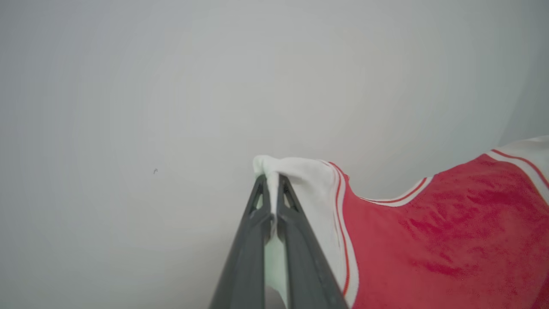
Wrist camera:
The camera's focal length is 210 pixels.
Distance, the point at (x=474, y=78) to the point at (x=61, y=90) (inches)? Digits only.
29.5

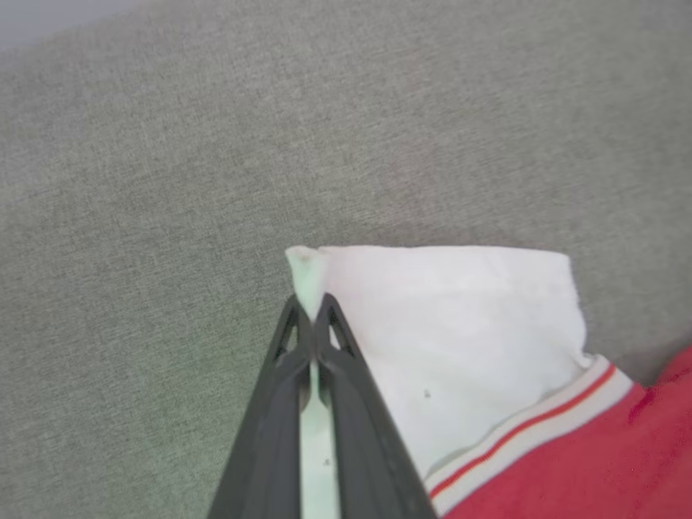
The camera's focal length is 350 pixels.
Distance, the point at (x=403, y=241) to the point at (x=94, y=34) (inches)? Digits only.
6.8

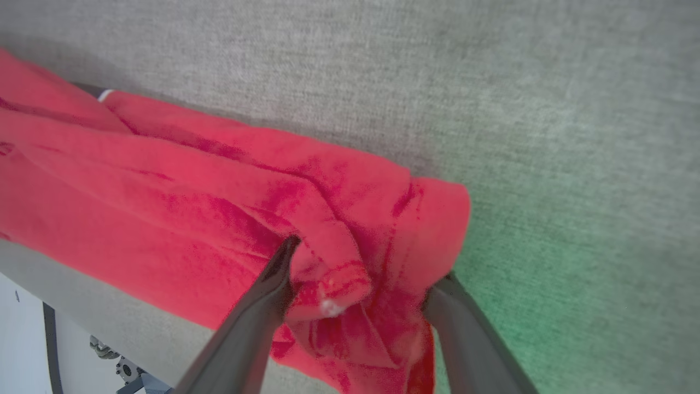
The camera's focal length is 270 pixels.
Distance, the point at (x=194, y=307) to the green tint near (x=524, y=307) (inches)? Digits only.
5.1

